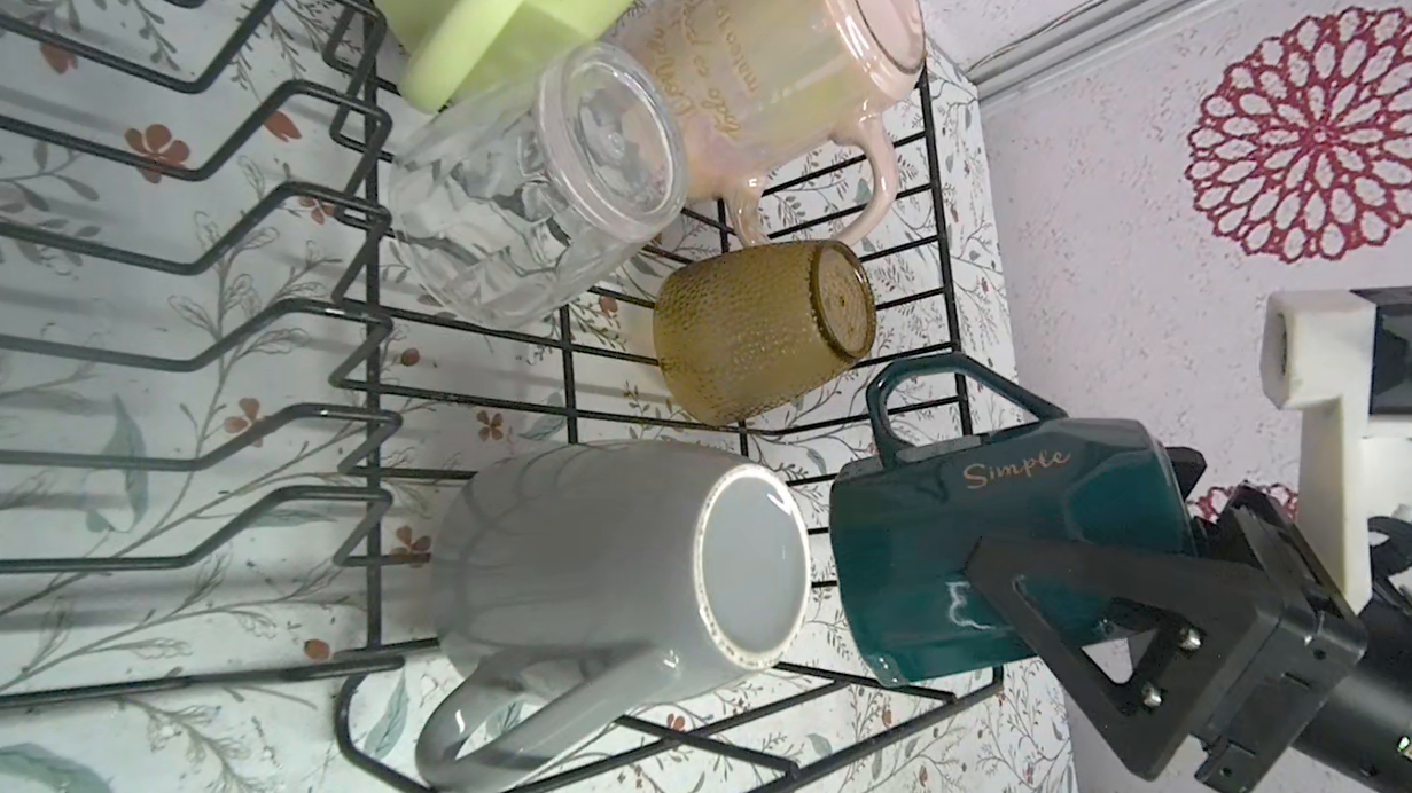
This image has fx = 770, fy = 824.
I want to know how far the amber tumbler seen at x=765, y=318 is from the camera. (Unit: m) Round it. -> Roughly 0.33 m from the viewpoint.
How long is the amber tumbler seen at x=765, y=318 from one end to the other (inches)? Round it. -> Around 4 in long.
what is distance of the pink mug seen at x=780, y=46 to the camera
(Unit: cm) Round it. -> It's roughly 29 cm from the lens.
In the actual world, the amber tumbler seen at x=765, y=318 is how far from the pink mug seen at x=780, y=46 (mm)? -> Just about 99 mm.
